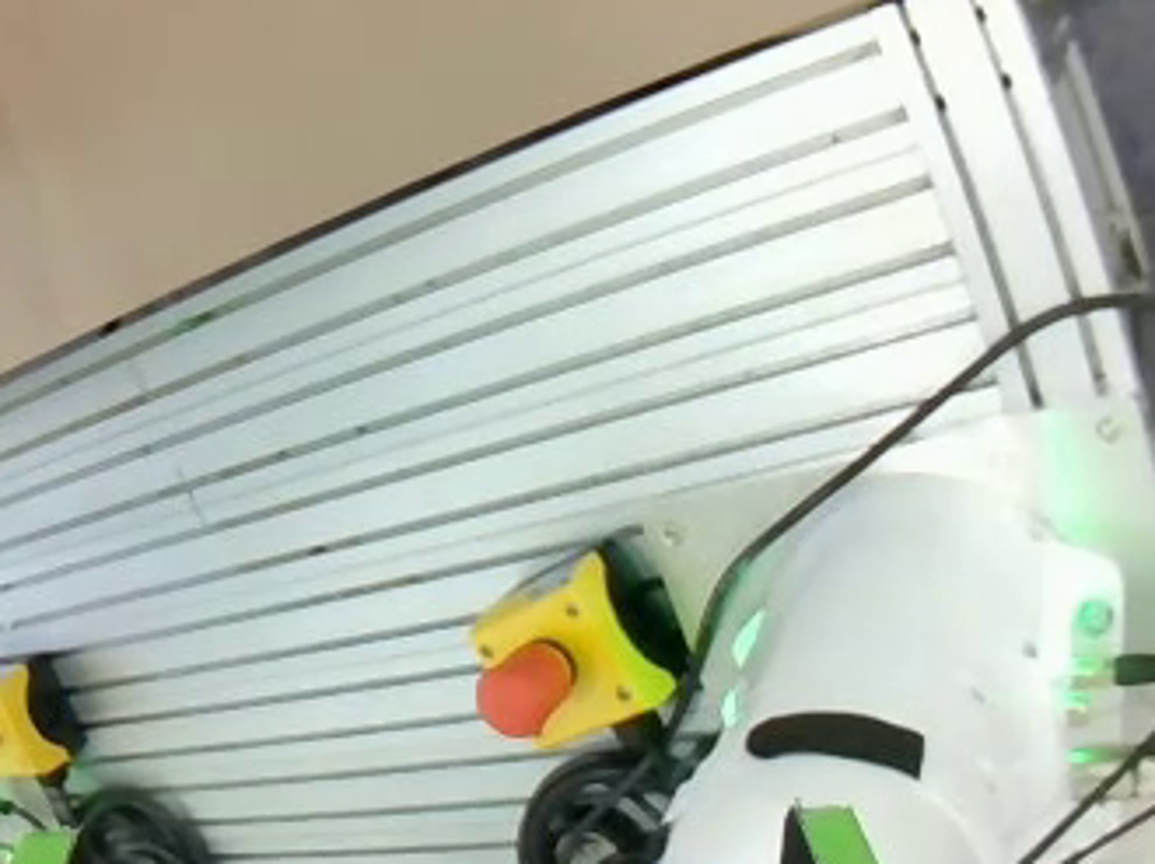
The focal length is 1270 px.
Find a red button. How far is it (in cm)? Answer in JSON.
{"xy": [533, 680], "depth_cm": 58.4}
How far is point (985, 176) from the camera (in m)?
0.480
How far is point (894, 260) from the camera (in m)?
0.513
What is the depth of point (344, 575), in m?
0.739
